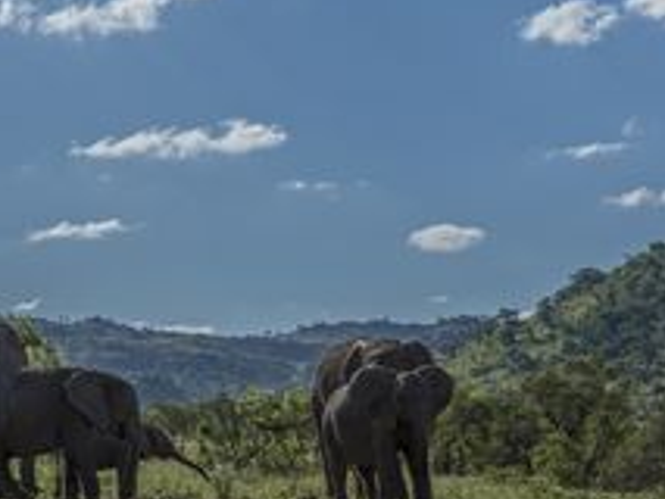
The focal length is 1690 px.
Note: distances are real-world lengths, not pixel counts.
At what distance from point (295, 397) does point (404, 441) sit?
36939 millimetres

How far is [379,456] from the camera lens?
3283 cm

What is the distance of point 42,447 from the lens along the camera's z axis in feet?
114

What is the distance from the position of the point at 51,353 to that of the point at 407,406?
42218 mm

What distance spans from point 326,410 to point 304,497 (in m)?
3.22

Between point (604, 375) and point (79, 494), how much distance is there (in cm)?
4132

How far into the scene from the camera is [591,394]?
6972 centimetres

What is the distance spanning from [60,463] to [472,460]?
113 feet

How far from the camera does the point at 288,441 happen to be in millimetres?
68447

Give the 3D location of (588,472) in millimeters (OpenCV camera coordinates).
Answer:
(9874, 8653, 67684)

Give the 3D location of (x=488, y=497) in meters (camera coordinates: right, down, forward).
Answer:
(3.64, 5.85, 40.87)

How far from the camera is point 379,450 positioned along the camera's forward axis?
3285 centimetres

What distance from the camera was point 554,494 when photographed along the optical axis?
4313cm

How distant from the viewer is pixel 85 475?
34.6 metres

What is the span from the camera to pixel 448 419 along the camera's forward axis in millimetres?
69084

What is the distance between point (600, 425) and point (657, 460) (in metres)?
3.73

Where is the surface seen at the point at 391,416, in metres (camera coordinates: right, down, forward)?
(1.11, 3.20, 32.97)

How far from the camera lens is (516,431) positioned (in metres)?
69.4
